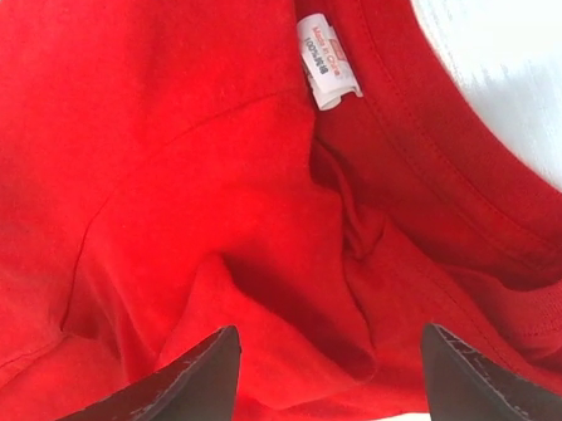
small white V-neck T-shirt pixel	Small white V-neck T-shirt not visible
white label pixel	(330,59)
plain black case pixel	Not found
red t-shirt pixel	(181,196)
